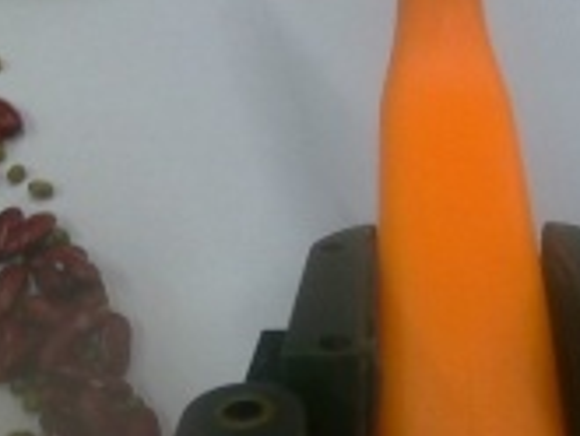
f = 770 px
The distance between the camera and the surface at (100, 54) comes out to 24 cm.
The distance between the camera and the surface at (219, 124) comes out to 22 cm.
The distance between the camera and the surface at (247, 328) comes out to 18 cm.
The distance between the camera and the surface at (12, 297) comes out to 18 cm.
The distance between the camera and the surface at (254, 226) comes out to 19 cm.
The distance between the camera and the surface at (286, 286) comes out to 18 cm.
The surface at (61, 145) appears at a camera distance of 22 cm.
